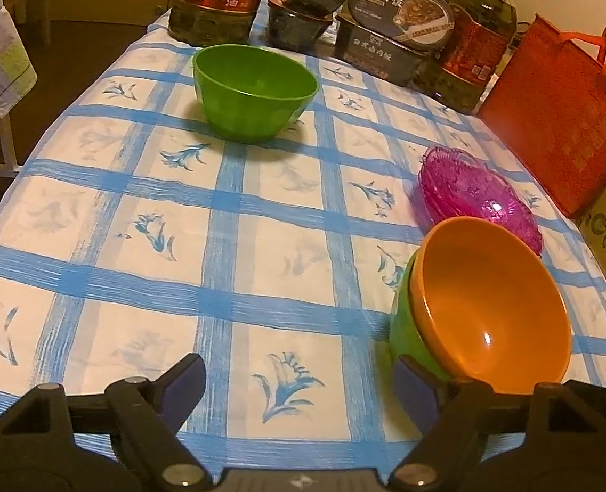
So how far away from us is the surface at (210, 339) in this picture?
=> ~27.9 centimeters
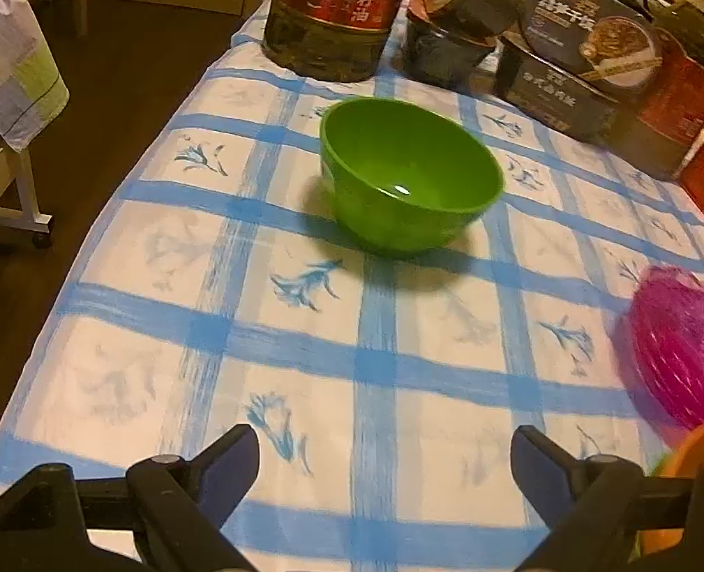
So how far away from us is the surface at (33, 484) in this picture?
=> ~7.9 centimeters
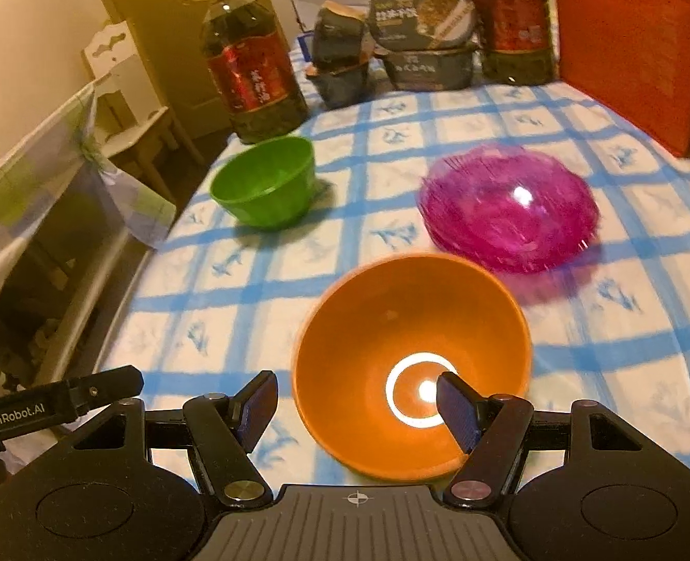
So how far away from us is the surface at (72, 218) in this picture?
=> ~105.0 centimeters
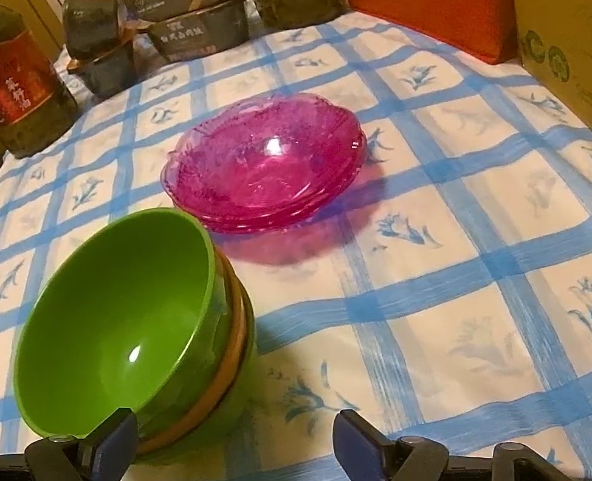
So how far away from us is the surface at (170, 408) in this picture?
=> ~20.1 centimeters
